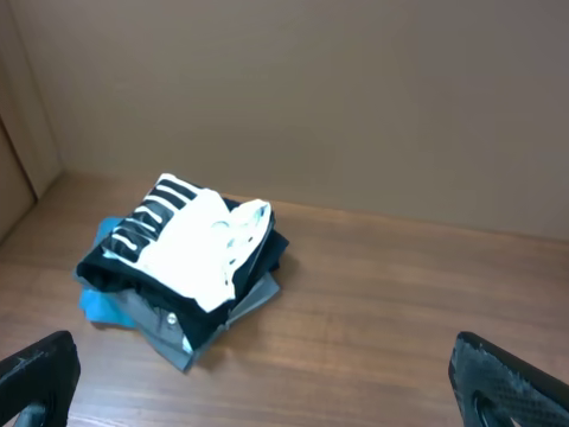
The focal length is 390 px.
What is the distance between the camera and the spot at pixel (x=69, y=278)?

Roughly 672 mm

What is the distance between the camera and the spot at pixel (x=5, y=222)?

Roughly 718 mm

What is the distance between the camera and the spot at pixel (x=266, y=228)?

Roughly 648 mm

